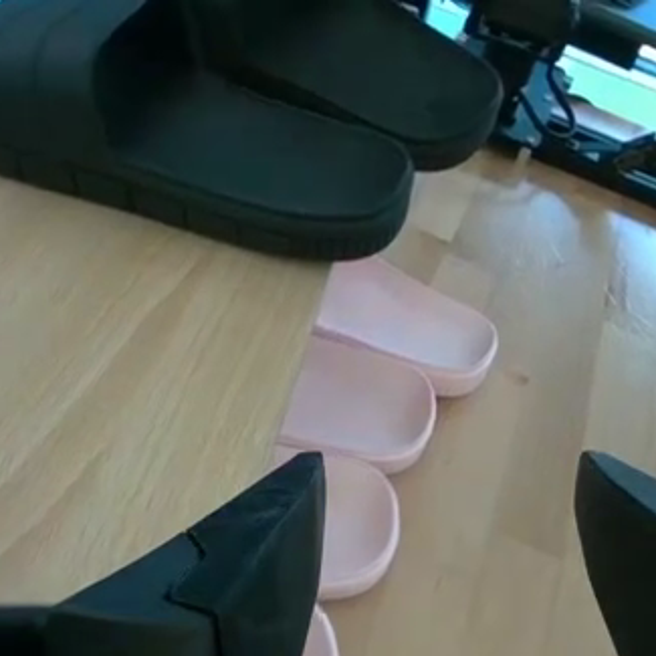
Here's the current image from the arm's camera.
**alignment move for the neighbour slide located at <362, 507>? Use centimeters.**
Approximately 1.8 cm left and 13.7 cm down.

**Am I, at my fingertips, closer than 17 cm to the pink slide located at <384, 313>? (yes/no)**
No.

**Could you tell me the side and height adjustment to line the gripper up with the black slide located at <53, 87>? Use centimeters.**
It needs 14.3 cm left and 7.4 cm up.

**For this image, determine the depth of the neighbour slide located at <362, 507>. Use centimeters.**
Around 35.8 cm.

